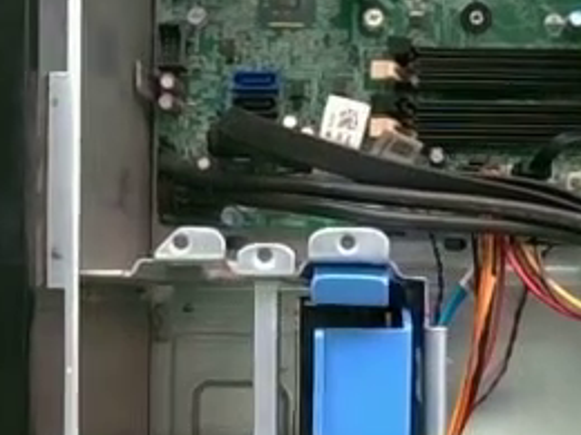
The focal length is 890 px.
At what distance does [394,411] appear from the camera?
0.19 m

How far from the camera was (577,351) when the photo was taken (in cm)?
33.6

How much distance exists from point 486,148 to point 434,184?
7.1cm

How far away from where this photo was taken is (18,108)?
18.5cm

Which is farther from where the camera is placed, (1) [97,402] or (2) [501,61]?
(2) [501,61]

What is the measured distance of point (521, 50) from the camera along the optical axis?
0.33 meters

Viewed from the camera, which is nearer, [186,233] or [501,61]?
[186,233]

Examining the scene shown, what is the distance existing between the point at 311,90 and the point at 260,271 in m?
0.16

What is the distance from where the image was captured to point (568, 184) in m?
0.31

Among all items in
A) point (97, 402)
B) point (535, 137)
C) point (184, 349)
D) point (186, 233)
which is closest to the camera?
point (186, 233)

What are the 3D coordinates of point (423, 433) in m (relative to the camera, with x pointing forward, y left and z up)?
(0.197, -0.030, -0.049)

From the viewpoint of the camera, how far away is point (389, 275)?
192 millimetres

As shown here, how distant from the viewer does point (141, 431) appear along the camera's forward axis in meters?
0.33

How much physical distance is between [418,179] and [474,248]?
0.098ft

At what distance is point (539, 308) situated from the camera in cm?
33.9

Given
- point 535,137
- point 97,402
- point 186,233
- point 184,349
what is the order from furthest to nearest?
1. point 184,349
2. point 535,137
3. point 97,402
4. point 186,233

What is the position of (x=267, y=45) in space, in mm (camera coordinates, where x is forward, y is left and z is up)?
(340, 8, 64)

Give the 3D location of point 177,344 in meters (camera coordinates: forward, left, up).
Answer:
(0.348, 0.043, -0.050)

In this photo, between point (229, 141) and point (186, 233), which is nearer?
point (186, 233)

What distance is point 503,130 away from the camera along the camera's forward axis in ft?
1.06

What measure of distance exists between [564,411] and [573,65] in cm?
13.3

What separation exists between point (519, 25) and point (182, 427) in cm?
20.0

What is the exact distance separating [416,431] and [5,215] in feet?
0.32
